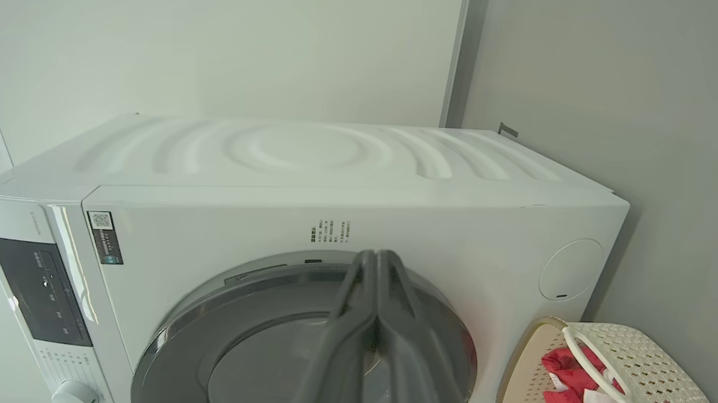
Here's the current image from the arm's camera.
Compute the norm of the vector from the spot at pixel (x=109, y=359) to the spot at pixel (x=280, y=48). Measure in centimetres. No need to be exact. Leave out the unit.
73
Looking at this photo, is the spot at pixel (x=40, y=168) or the spot at pixel (x=10, y=238) farther from where the picture was taken?
spot at pixel (x=40, y=168)
Can you tell how far the spot at pixel (x=280, y=48) is from the camera, in centimetres? No need to be exact. Leave out the unit.
90
Which of the spot at pixel (x=234, y=339) and the spot at pixel (x=291, y=159) is at the greater distance from the camera?
spot at pixel (x=291, y=159)
Looking at this photo, what's the depth of the spot at pixel (x=109, y=359), in centimetres? No need to be exact. Leave out the unit.
44
I'd like the distance from the camera to the spot at pixel (x=166, y=231). Measure in centimetres. No need to be exact. Leave out the unit.
40
